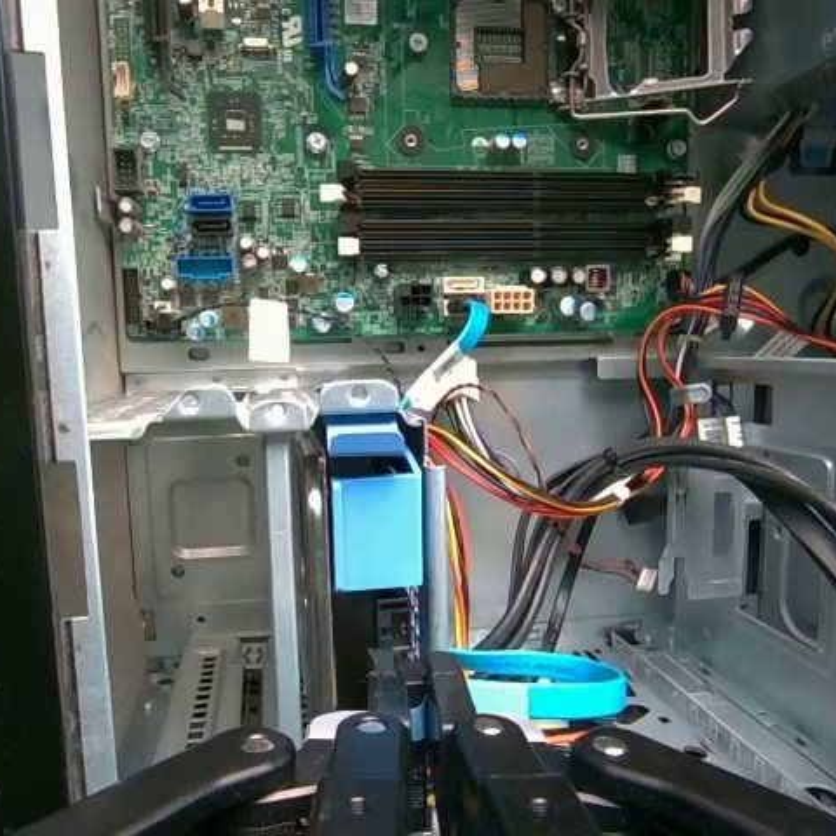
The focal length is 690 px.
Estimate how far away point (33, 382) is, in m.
0.13
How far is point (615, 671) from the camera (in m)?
0.19
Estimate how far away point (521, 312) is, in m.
0.30
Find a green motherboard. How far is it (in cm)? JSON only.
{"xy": [270, 121], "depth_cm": 28.2}
